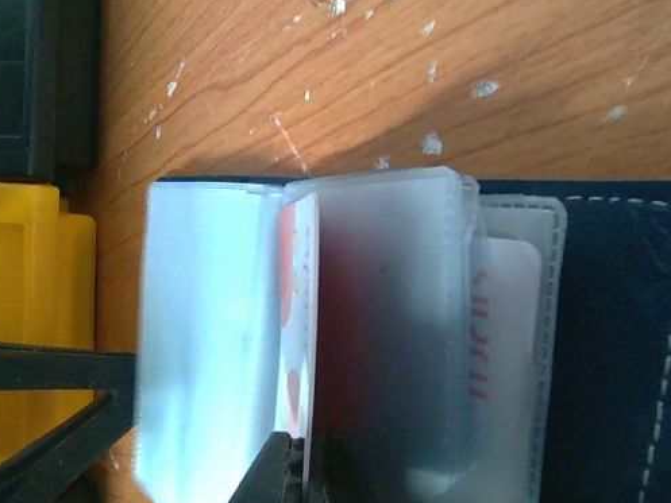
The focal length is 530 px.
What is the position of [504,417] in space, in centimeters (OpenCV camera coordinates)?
(2.6, 2.5, 8.1)

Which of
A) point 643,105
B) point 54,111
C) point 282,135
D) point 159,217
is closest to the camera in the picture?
point 643,105

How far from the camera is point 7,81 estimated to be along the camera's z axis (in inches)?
7.49

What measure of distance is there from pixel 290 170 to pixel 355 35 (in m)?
0.034

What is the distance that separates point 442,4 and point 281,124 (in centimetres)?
4.9

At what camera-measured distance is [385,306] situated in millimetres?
96

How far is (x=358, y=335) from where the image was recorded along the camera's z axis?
10.0cm

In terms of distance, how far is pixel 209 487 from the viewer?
13.8 cm

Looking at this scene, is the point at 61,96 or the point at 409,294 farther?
the point at 61,96

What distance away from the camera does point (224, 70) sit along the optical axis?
6.09 inches

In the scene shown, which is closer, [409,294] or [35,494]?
[409,294]

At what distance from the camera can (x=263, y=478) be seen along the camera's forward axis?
0.070 metres

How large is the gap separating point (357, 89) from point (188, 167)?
0.247ft

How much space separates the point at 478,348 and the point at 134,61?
178 mm

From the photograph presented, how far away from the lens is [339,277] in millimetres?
103

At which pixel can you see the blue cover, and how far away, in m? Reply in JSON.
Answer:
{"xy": [628, 359], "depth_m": 0.074}

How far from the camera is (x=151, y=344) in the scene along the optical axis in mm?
162

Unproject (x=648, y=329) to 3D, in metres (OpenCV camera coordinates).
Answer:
(0.042, 0.011, 0.072)
